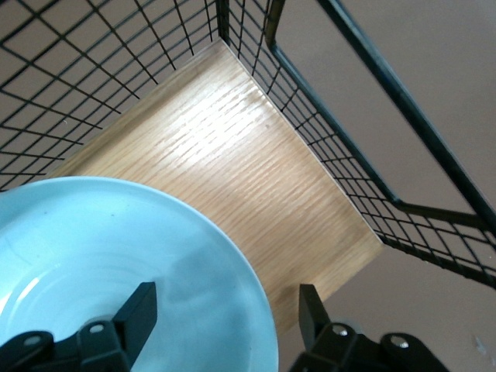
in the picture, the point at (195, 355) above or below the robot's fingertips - Below
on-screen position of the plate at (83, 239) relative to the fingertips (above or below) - Above
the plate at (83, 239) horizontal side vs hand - Left
